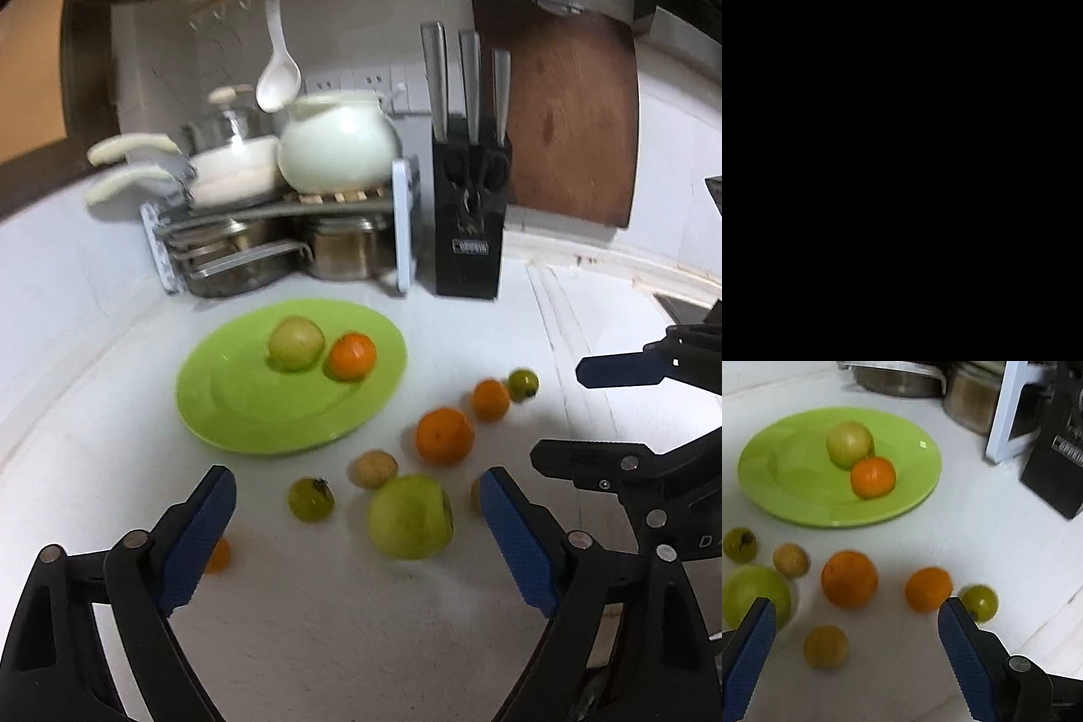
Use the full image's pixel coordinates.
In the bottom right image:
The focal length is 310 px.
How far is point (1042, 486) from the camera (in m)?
0.299
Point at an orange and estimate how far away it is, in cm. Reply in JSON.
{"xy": [873, 477], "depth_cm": 27.2}
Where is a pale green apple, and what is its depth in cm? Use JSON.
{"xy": [850, 444], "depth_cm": 30.2}
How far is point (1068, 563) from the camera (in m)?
0.243
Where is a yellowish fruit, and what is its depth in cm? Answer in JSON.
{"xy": [825, 646], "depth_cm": 17.7}
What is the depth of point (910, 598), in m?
0.208
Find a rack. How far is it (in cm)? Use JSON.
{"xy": [1000, 416], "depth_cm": 29.0}
